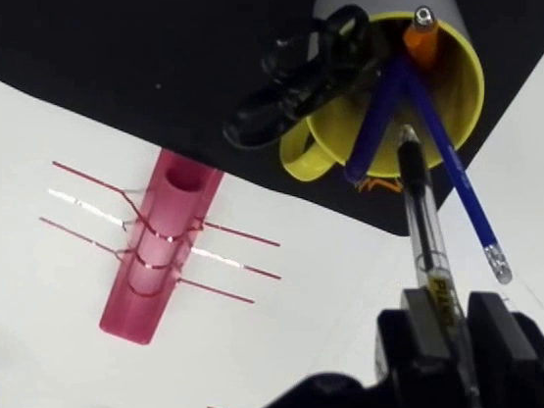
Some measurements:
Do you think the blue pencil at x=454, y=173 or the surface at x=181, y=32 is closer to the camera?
The blue pencil at x=454, y=173.
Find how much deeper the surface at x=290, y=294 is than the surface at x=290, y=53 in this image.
Approximately 9.8 inches.
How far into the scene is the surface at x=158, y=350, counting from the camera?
Approximately 22.4 inches.
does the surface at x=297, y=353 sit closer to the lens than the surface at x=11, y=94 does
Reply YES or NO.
NO.
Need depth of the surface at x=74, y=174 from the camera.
Approximately 18.8 inches.
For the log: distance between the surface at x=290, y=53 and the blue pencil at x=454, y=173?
Approximately 3.9 inches.
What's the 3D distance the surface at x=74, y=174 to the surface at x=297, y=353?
Approximately 8.9 inches.
